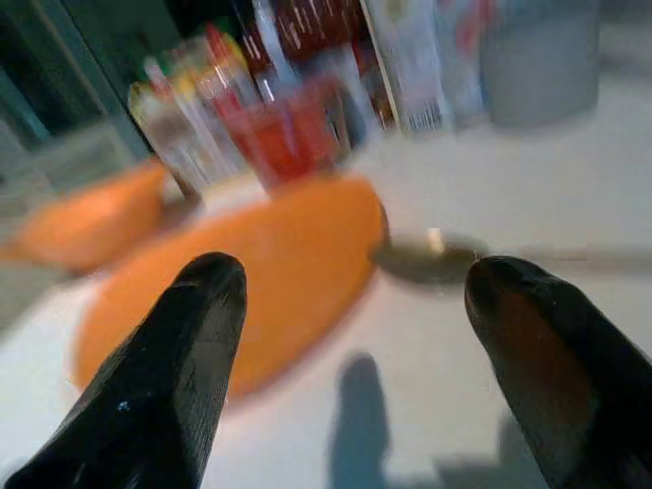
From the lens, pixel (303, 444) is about 15.9 centimeters away.
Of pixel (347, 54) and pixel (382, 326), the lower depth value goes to pixel (382, 326).
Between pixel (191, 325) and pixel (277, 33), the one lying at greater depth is pixel (277, 33).
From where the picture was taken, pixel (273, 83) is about 46.3 centimeters away.
